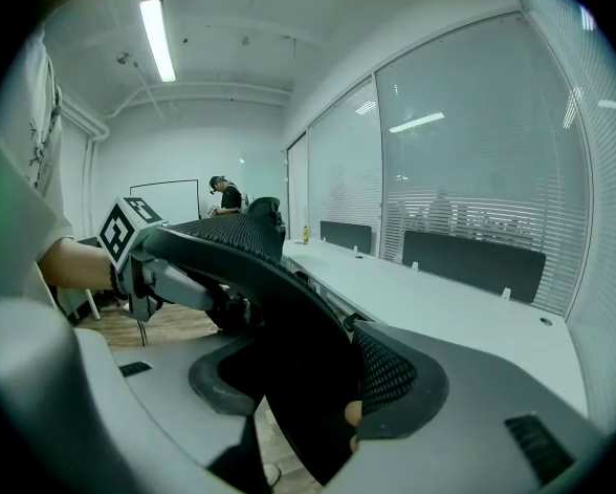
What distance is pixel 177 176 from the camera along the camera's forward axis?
89.95 inches

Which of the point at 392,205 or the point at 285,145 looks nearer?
the point at 392,205

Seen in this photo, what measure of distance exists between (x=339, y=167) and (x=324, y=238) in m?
0.830

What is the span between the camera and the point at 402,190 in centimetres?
95.1

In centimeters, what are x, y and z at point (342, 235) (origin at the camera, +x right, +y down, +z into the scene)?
(34.8, -11.7, 158.2)

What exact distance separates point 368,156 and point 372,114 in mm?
375

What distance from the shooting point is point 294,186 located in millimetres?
2657

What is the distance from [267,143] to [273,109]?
816mm

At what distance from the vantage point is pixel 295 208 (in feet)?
9.010

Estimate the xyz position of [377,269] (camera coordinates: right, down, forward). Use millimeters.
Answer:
(463, 148, 990)

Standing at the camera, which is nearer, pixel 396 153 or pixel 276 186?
pixel 396 153

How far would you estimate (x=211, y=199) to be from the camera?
8.577 feet

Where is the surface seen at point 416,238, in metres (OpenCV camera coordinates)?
(0.699, -0.052, 0.892)

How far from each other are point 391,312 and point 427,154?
94.4cm

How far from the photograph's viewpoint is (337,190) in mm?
1599

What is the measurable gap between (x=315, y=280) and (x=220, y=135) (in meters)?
3.229

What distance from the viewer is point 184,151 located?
2231mm

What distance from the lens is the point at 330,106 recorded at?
143.0cm

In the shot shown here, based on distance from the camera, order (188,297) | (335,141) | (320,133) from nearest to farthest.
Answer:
(188,297) < (335,141) < (320,133)

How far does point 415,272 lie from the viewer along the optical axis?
34.93 inches

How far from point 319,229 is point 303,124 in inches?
65.28

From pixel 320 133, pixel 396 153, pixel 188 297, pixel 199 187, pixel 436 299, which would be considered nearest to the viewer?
pixel 188 297

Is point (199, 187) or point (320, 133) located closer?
point (320, 133)
